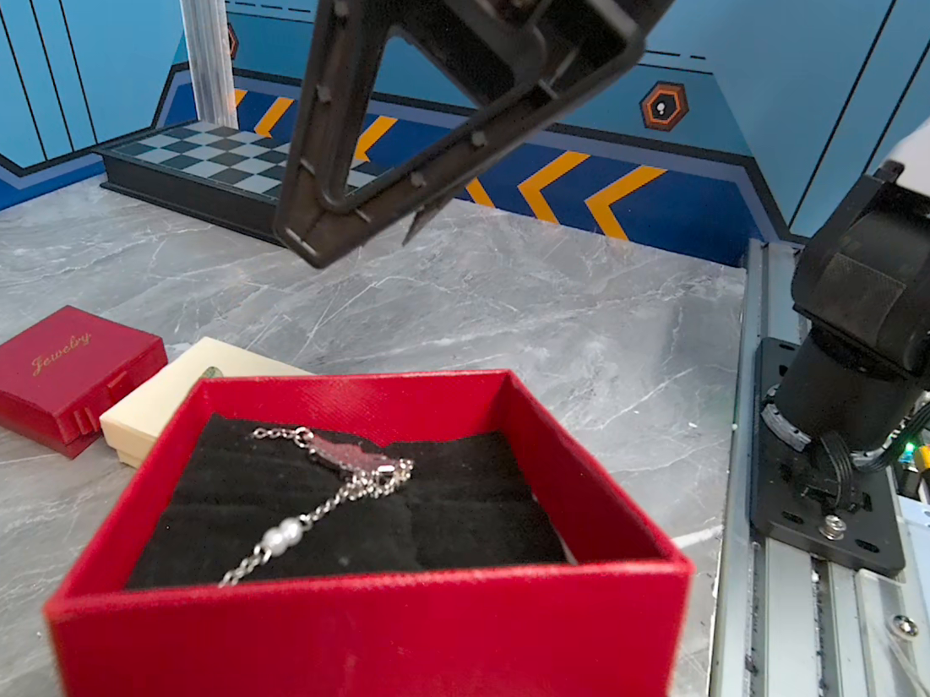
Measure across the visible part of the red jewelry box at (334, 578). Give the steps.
True size ≈ 7.3 cm
Edges: (46, 604), (676, 548)
Size in pixels = √((676 - 46)² + (604 - 548)²) = 632 px
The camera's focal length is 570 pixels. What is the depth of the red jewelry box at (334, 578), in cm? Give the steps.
Depth = focal length × true size / size in pixels = 570 × 7.3 / 632 = 6.6 cm
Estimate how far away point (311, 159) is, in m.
0.131
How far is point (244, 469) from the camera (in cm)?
11.7
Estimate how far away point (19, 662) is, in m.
0.249
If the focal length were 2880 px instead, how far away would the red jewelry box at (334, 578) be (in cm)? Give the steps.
Depth = focal length × true size / size in pixels = 2880 × 7.3 / 632 = 33.3 cm
